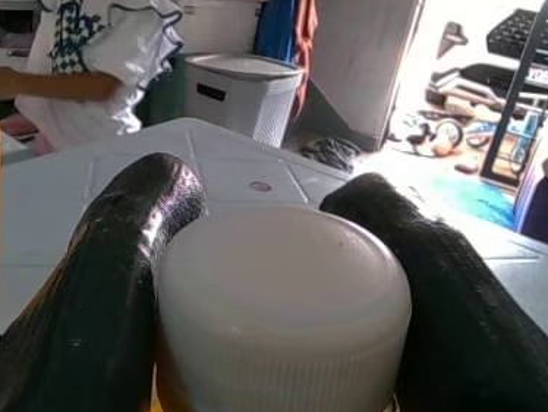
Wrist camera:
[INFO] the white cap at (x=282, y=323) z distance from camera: 6.1 cm
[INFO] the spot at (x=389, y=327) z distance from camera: 6.4 cm
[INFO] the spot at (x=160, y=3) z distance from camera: 104.9 cm
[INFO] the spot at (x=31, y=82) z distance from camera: 100.5 cm
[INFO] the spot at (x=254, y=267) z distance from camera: 6.7 cm
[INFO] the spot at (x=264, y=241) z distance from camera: 7.1 cm
